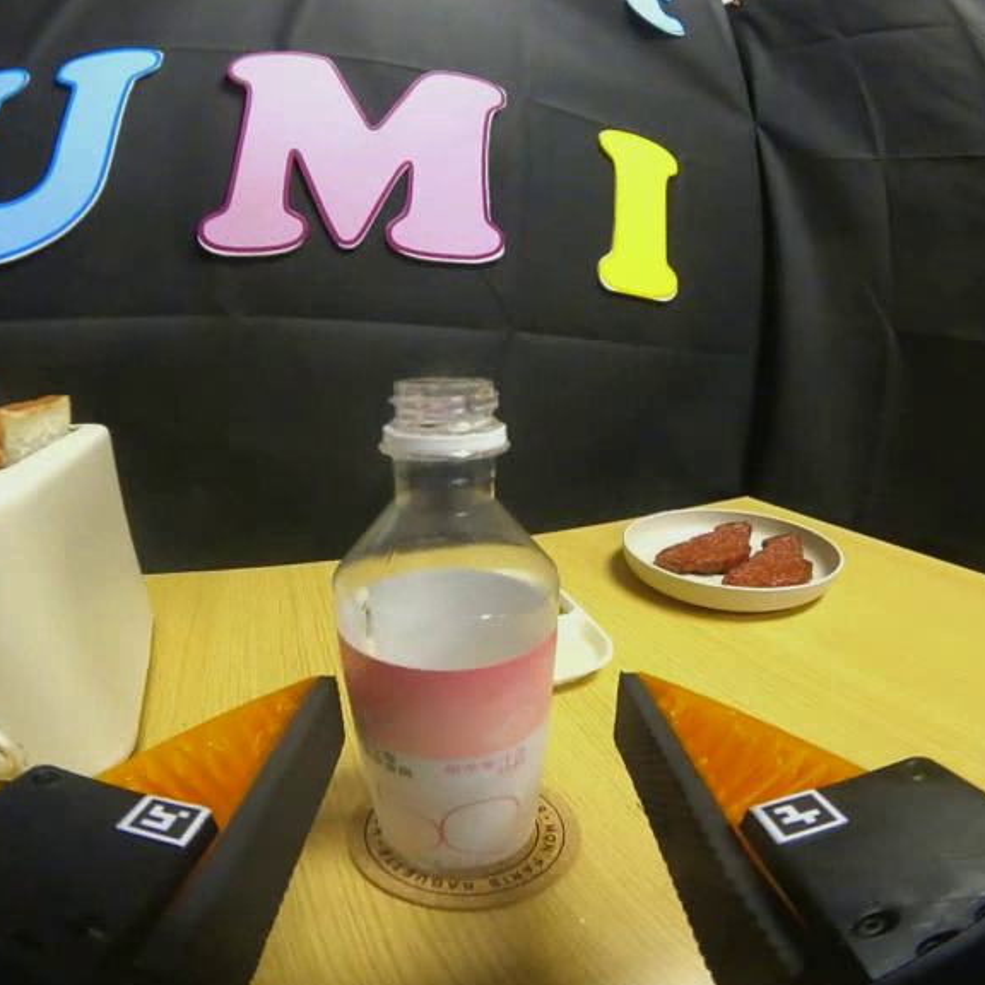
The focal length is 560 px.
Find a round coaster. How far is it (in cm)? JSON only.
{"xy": [462, 867], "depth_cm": 14.9}
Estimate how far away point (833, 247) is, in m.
0.866
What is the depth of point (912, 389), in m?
0.798
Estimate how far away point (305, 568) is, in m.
0.447
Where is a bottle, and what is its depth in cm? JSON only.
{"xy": [445, 642], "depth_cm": 12.3}
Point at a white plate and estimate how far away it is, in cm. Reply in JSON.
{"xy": [732, 583], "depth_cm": 42.1}
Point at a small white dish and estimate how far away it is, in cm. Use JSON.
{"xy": [582, 642], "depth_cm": 35.8}
